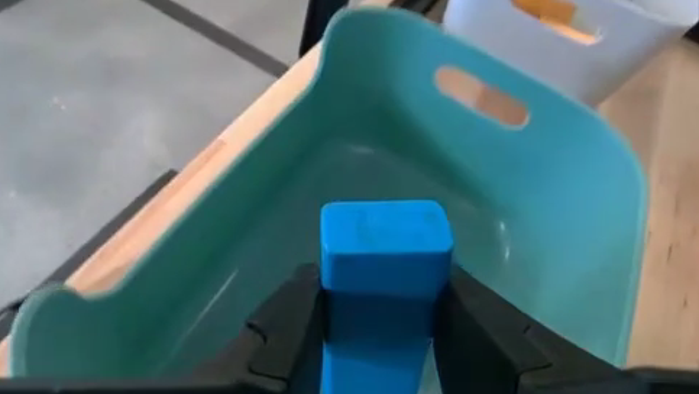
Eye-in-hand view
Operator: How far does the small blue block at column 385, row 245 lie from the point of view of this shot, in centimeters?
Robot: 8.7
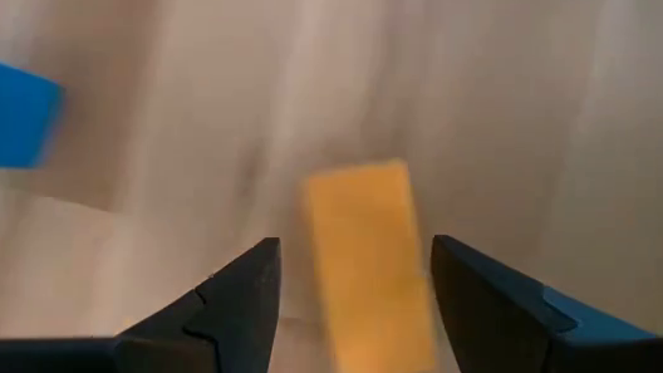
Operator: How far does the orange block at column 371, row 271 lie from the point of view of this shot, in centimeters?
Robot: 11.6
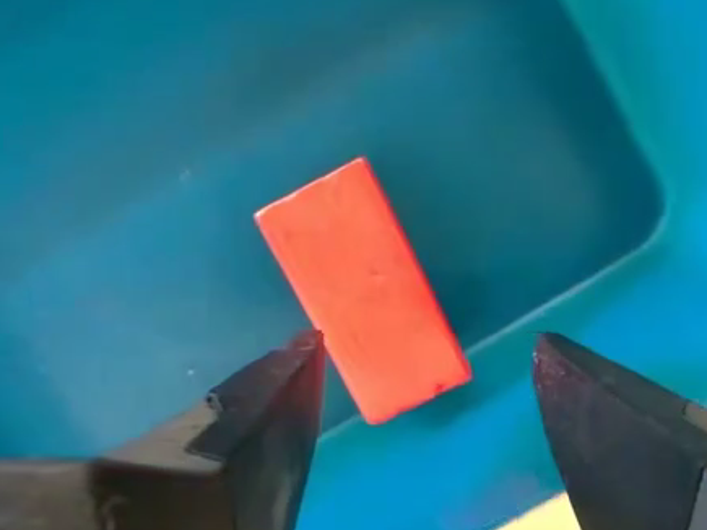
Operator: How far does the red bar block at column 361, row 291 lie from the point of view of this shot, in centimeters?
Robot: 12.6
